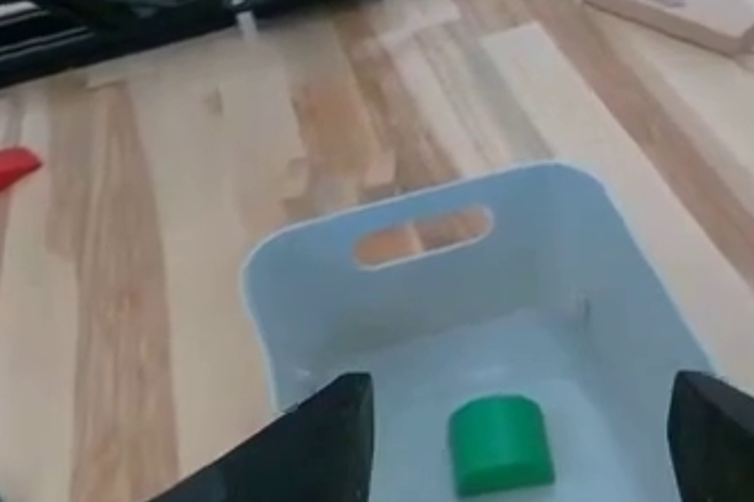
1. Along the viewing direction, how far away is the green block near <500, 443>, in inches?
about 10.8 inches
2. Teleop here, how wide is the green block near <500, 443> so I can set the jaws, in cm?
about 3.6 centimeters
